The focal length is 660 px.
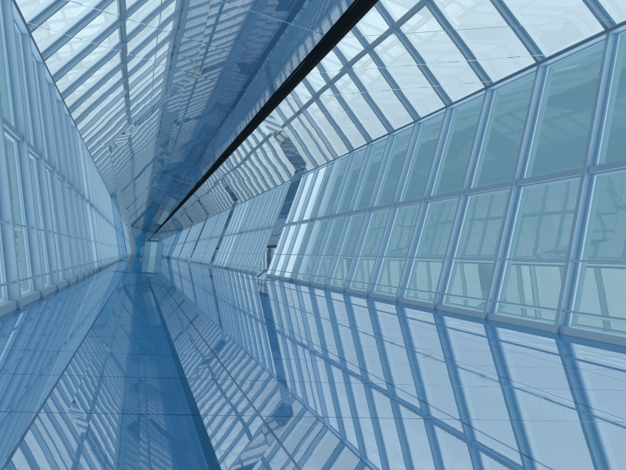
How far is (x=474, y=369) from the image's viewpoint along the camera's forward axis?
5.69 metres

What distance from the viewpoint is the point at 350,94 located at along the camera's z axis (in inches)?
501

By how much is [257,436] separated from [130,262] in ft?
135

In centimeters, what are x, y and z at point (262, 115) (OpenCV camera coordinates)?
(-110, -255, 1453)

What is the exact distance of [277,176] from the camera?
99.2ft

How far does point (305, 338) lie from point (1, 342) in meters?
2.83

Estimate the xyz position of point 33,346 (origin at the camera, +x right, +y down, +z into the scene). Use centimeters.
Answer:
(-206, 78, 529)

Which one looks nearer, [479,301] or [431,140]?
[479,301]

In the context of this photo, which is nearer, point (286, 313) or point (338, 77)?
point (286, 313)

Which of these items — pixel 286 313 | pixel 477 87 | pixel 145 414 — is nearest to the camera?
pixel 145 414

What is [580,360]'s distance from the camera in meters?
6.74

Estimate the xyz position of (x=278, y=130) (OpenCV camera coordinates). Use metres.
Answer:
(-0.83, -2.47, 16.17)

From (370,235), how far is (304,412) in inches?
1266

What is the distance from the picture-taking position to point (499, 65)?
1186 cm

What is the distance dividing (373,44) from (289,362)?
5208 millimetres

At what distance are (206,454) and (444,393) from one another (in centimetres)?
206

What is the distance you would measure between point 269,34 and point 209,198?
1207 inches

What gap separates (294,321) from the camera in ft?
29.5

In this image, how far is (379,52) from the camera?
9634mm

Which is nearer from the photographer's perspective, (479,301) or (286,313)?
(286,313)

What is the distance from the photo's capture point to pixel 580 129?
140 feet

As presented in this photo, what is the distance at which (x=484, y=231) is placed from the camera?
120ft

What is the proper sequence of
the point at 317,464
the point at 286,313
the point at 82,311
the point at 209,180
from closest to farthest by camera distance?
1. the point at 317,464
2. the point at 82,311
3. the point at 286,313
4. the point at 209,180
